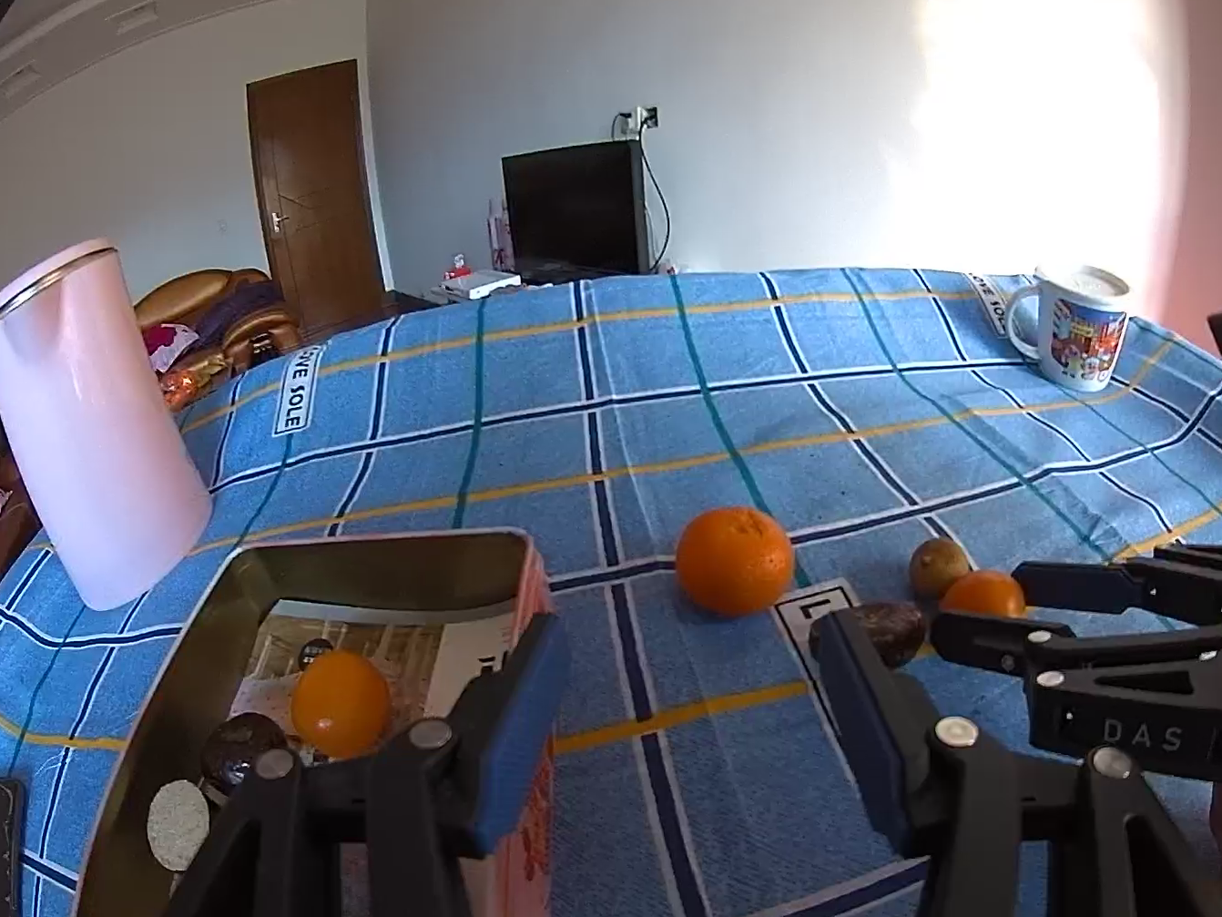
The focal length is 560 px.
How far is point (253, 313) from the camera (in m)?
2.350
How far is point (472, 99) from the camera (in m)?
2.040
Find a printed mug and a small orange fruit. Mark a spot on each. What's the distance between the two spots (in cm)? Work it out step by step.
Printed mug: at (1079, 302), depth ~ 35.3 cm
Small orange fruit: at (735, 557), depth ~ 20.6 cm
Offset across the image ~ 34.4 cm
Depth offset = 35.3 - 20.6 = 14.7 cm
Straight-line distance = sqrt(offset across the image**2 + depth offset**2) = sqrt(34.4**2 + 14.7**2) = 37.4 cm
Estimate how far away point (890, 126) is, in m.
1.026
